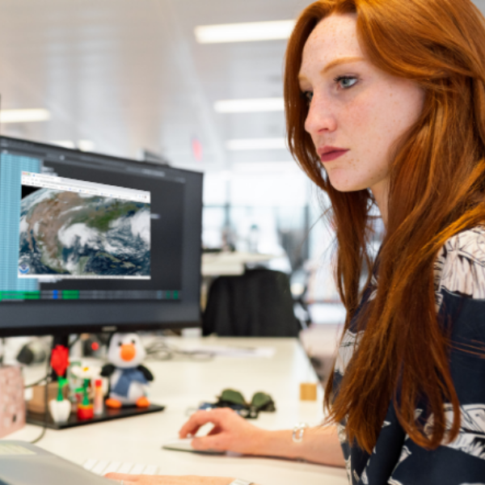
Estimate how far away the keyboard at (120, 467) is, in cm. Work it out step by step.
Endpoints: (82, 465), (157, 472)
Actual size ~ 10.4 cm
Size in the image = sqrt((157 - 82)**2 + (472 - 465)**2) = 75 px
Focal length ~ 520 px
Depth = focal length * actual size / size in the image = 520 * 10.4 / 75 = 72.1 cm
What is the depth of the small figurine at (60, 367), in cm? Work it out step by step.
Endpoints: (57, 344), (61, 424)
Actual size ~ 14.8 cm
Size in the image = sqrt((61 - 57)**2 + (424 - 344)**2) = 80 px
Depth = focal length * actual size / size in the image = 520 * 14.8 / 80 = 96.2 cm
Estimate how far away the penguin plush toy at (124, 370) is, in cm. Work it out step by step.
Endpoints: (117, 332), (116, 408)
Actual size ~ 15.6 cm
Size in the image = sqrt((117 - 116)**2 + (408 - 332)**2) = 76 px
Depth = focal length * actual size / size in the image = 520 * 15.6 / 76 = 106.7 cm
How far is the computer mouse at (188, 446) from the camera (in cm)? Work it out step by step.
Endpoints: (163, 445), (225, 452)
Actual size ~ 10.3 cm
Size in the image = sqrt((225 - 163)**2 + (452 - 445)**2) = 62 px
Depth = focal length * actual size / size in the image = 520 * 10.3 / 62 = 86.4 cm
